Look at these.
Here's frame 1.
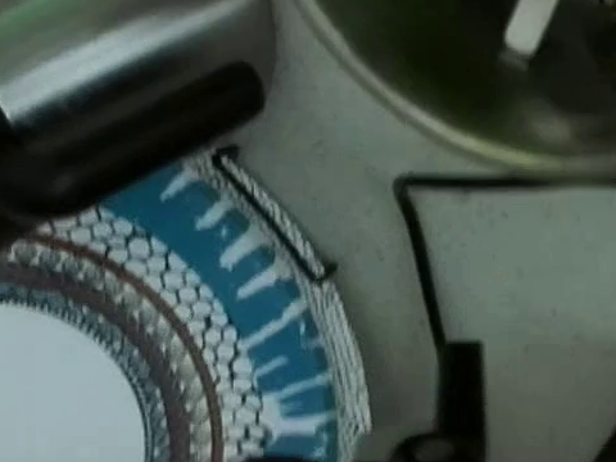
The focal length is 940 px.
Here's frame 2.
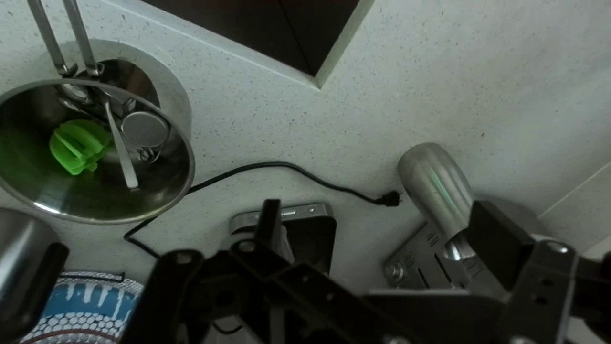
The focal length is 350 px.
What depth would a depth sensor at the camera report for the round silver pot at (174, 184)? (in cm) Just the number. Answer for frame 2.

38.9

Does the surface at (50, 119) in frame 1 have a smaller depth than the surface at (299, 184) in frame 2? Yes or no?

yes

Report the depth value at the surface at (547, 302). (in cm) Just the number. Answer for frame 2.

8.4

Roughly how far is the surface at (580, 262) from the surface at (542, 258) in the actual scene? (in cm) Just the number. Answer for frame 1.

2.1

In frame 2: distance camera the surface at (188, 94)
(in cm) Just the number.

40.4

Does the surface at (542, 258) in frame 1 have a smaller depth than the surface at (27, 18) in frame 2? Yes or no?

no

